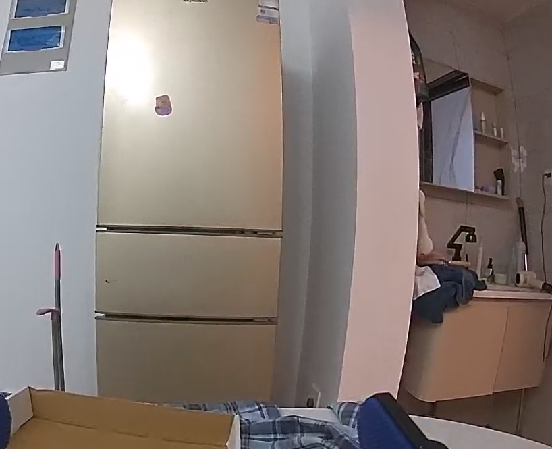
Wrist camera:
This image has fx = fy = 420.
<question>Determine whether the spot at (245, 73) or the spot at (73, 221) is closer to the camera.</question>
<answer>The spot at (245, 73)</answer>
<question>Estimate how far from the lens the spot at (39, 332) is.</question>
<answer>1.46 metres</answer>
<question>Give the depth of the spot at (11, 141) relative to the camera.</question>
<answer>1.46 metres</answer>
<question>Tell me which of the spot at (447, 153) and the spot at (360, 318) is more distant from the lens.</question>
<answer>The spot at (447, 153)</answer>
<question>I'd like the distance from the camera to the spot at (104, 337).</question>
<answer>1.05 metres</answer>
